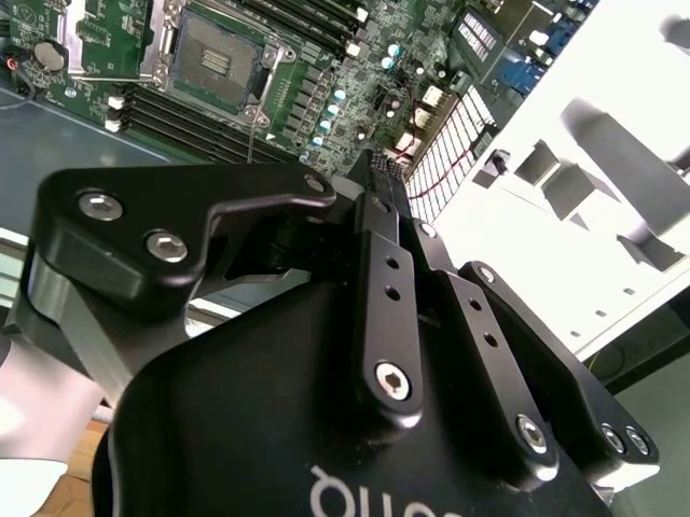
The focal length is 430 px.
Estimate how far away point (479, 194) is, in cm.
20.4
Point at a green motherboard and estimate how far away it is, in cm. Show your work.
Pixel: (315, 83)
Edges: (37, 87), (446, 87)
Span in the image = 446 - 37 = 409 px
True span: about 31.7 cm
Depth = focal length * true span / span in the image = 430 * 31.7 / 409 = 33.3 cm
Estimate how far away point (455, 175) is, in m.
0.225
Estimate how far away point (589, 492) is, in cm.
8.2
